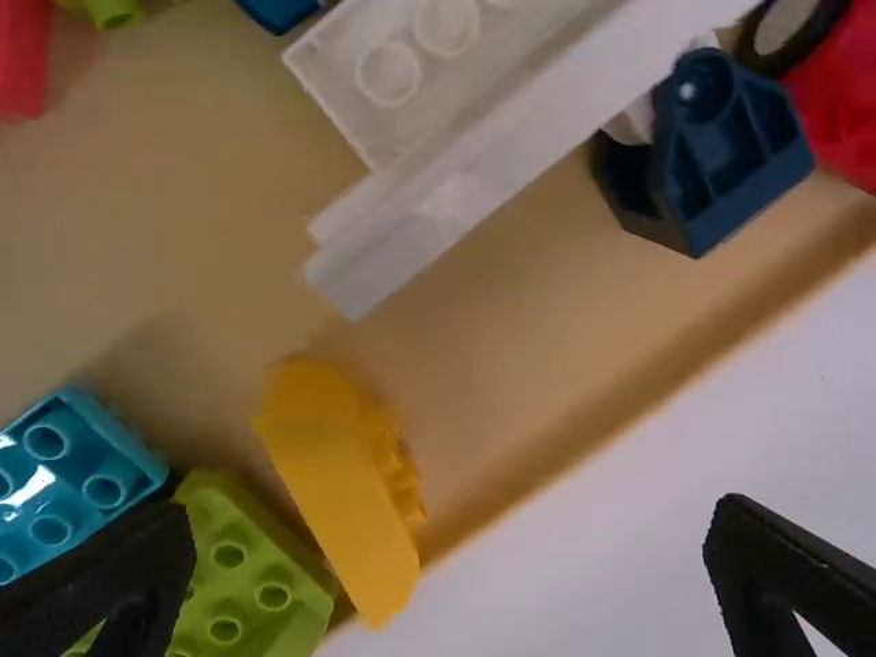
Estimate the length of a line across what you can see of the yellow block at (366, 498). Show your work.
Actual size: about 6.4 cm
Opposite edges: (291, 361), (415, 585)
Size in the image = sqrt((415 - 291)^2 + (585 - 361)^2) = 256 px
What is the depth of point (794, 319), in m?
0.161
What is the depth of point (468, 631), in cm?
17.9
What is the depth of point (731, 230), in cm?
11.5
